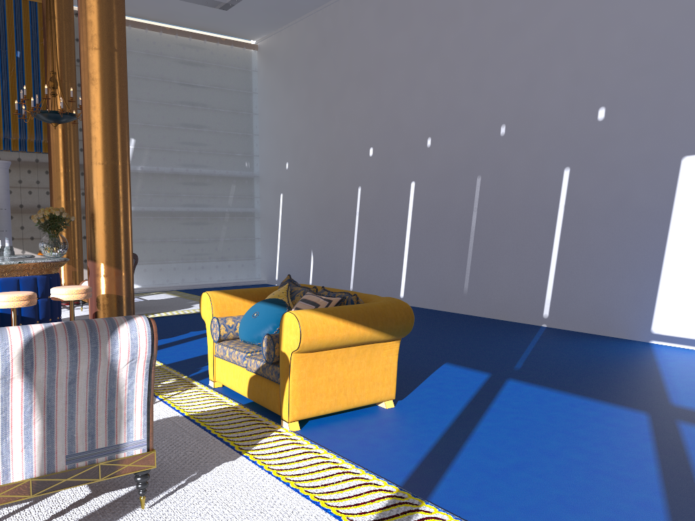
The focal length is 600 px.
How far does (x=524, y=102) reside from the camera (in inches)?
329

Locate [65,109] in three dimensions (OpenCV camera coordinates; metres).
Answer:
(-5.17, -2.76, 10.56)

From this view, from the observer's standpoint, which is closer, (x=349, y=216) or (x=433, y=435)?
(x=433, y=435)

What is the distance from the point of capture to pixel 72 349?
2557mm

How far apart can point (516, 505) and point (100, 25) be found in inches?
253

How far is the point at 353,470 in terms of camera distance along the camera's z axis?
3424 millimetres

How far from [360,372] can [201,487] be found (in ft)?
4.95

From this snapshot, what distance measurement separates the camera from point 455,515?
291 centimetres

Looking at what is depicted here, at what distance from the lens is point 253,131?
14.5m

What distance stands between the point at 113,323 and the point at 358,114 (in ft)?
30.7

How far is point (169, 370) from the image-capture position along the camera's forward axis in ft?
19.2

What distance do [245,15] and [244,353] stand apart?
33.3 feet

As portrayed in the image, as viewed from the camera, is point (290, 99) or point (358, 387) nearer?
point (358, 387)

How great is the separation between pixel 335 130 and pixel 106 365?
9.92 m

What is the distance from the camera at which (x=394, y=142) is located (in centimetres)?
1062

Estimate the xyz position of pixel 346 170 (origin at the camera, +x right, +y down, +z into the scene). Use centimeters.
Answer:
(-28, -189, 1181)

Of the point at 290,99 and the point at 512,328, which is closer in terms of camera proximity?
the point at 512,328

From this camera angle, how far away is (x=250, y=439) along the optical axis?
393cm

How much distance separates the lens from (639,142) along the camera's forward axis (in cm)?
710

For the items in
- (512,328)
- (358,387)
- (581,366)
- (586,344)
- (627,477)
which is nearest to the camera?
(627,477)

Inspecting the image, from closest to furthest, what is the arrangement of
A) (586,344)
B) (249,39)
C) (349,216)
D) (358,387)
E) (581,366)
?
(358,387)
(581,366)
(586,344)
(349,216)
(249,39)

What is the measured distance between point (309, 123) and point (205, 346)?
701cm

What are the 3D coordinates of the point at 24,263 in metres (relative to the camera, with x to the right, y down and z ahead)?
(-3.42, -0.03, 6.12)
